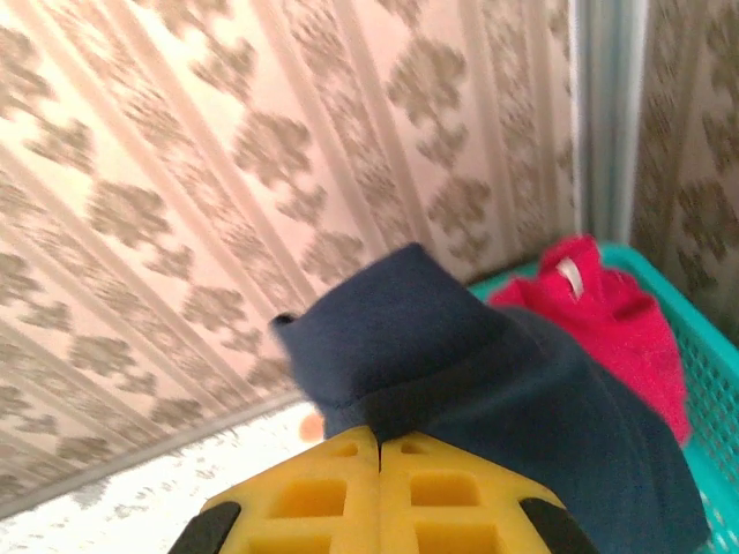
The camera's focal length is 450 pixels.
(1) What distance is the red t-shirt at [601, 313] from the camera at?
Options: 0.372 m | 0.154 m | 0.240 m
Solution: 0.372 m
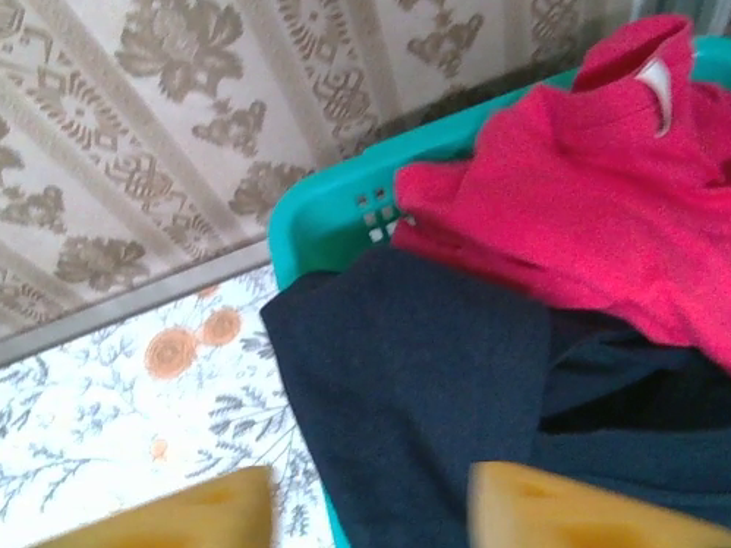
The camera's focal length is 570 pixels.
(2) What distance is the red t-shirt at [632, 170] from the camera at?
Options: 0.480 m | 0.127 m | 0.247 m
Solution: 0.247 m
